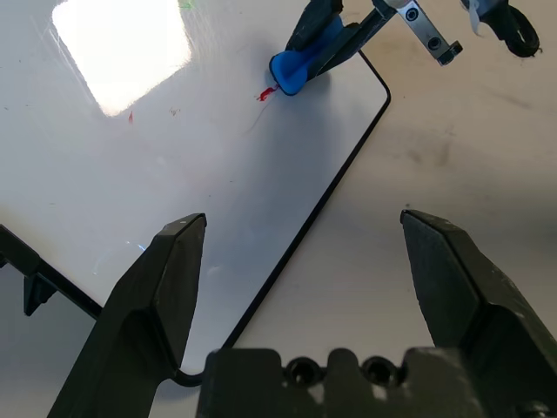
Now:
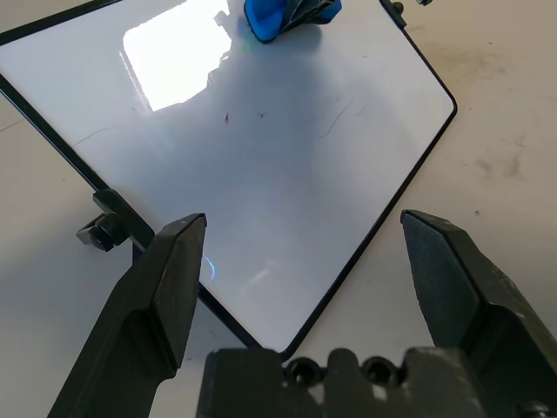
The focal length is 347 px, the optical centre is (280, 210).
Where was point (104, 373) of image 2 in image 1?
on the gripper
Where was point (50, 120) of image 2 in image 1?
out of view
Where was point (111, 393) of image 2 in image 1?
on the gripper
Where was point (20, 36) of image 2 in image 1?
out of view
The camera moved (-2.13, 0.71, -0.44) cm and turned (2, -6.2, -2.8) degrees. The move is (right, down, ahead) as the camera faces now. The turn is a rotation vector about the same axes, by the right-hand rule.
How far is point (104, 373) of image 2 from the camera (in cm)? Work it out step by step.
Match in image 1: it moves with the camera, so can't triangulate
Depth by eye ~ 6.3 cm
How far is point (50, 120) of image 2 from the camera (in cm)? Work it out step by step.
Match in image 1: out of view, so can't triangulate
Depth by eye ~ 16.9 cm
